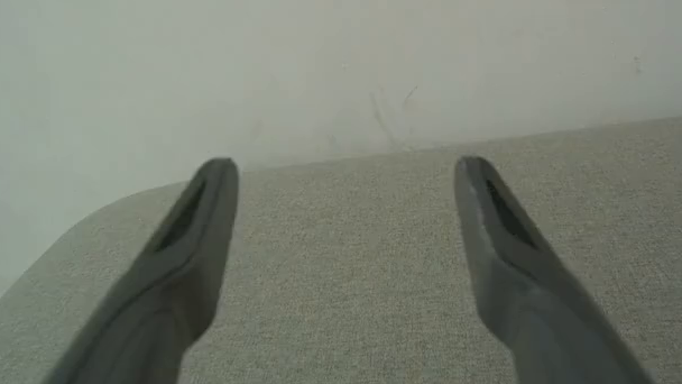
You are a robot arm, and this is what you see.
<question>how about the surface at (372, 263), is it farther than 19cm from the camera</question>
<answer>yes</answer>
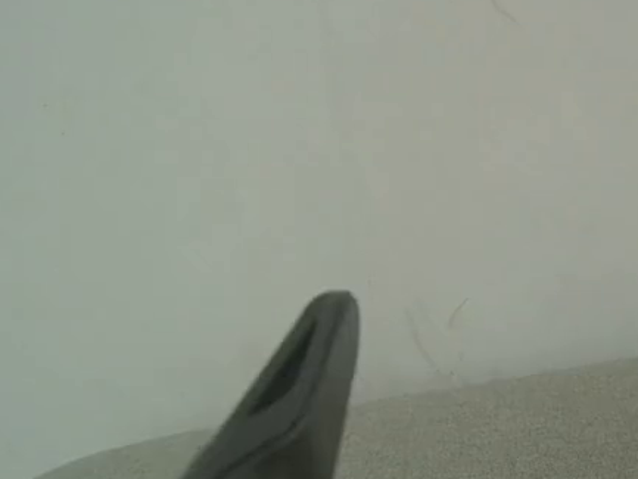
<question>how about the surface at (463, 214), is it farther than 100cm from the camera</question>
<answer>no</answer>
